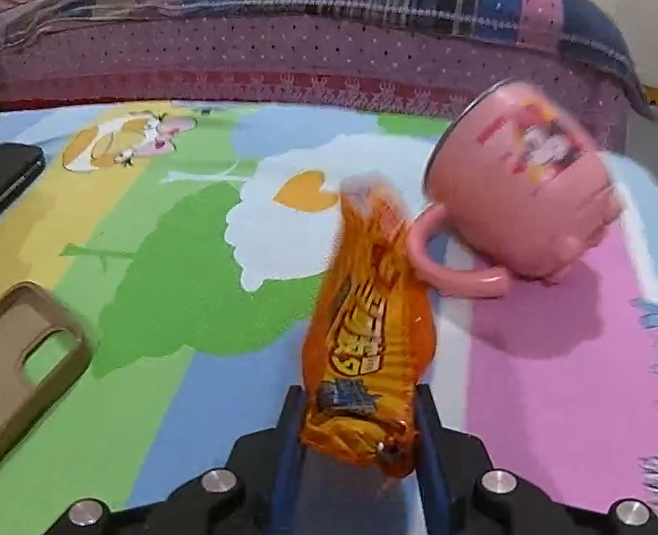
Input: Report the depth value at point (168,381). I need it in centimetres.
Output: 16.6 cm
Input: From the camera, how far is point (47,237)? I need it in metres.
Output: 0.232 m
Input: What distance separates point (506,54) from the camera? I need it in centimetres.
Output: 76.4 cm
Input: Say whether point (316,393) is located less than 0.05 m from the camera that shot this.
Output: No
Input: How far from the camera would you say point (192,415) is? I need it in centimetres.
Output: 15.5 cm
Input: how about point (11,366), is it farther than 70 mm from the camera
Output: Yes
